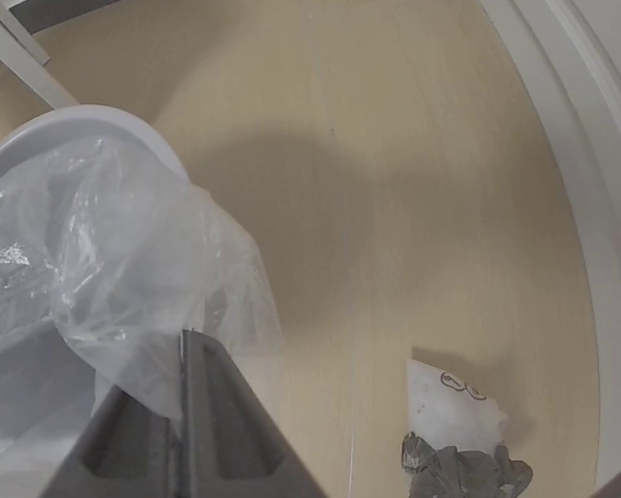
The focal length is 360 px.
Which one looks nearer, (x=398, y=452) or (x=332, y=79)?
(x=398, y=452)

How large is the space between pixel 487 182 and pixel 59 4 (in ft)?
2.797

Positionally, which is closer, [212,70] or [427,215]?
[427,215]

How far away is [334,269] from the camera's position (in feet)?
1.330

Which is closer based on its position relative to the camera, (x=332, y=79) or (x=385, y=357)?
(x=385, y=357)

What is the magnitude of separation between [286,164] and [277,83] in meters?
0.126

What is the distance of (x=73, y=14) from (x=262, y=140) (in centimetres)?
58.2

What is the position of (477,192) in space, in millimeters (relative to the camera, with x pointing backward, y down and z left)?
(-412, -54, -189)

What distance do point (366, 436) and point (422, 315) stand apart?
0.127 metres

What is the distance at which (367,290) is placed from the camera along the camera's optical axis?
1.305 ft

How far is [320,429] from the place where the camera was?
36.9 centimetres

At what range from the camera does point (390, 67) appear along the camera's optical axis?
0.458 metres

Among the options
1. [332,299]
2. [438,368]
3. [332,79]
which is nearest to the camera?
[438,368]

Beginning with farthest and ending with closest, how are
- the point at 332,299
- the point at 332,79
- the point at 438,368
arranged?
the point at 332,79, the point at 332,299, the point at 438,368

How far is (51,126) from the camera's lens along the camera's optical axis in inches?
7.90

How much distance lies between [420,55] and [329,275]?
0.314m

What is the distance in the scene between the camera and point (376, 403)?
372 millimetres

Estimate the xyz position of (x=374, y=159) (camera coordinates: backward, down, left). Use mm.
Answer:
(-430, -100, -78)

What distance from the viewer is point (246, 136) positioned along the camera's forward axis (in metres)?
0.452

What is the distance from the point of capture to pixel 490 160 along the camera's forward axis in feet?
1.376

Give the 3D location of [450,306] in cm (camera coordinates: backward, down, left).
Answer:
(-38.8, 6.0, -14.3)

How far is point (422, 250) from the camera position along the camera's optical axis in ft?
1.323

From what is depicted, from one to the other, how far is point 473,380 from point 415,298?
0.100m
